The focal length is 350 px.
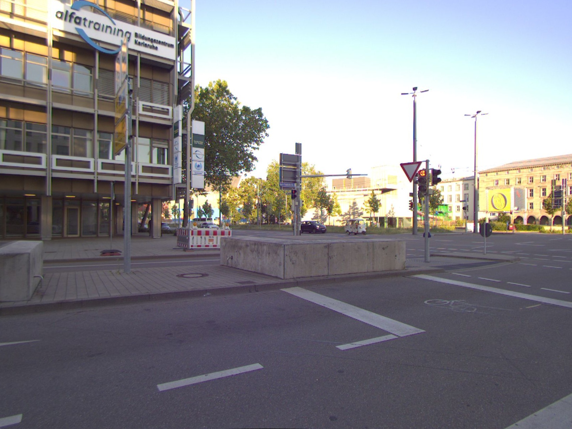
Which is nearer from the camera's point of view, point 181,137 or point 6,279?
point 6,279

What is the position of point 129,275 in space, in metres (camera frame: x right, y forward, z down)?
(-3.49, 7.69, 1.32)

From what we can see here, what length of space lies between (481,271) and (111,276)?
30.8 feet

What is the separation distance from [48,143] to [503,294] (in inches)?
1065

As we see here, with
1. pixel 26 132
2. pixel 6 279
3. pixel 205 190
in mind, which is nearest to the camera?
pixel 6 279

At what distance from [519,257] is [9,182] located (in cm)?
2589

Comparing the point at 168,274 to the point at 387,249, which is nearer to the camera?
the point at 168,274

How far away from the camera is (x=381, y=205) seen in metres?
78.3

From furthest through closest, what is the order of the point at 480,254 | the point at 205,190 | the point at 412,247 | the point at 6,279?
the point at 205,190, the point at 412,247, the point at 480,254, the point at 6,279

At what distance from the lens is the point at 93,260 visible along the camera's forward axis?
1257 centimetres

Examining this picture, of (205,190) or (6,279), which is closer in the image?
(6,279)

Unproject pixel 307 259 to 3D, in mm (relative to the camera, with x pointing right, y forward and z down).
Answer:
(477, 7984, 975)

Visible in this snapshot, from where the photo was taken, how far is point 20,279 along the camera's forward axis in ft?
16.8

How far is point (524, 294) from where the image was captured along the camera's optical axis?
7027 mm

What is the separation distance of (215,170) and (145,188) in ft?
73.2

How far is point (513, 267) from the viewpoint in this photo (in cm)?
1054

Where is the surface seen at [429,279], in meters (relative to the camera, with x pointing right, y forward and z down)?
(3.37, 8.44, 1.46)

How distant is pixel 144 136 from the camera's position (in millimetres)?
24975

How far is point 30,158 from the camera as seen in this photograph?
20488 mm

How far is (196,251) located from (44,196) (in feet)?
48.5

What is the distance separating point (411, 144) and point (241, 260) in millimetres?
32467

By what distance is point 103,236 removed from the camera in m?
25.1

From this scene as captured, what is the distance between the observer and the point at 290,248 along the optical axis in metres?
7.73
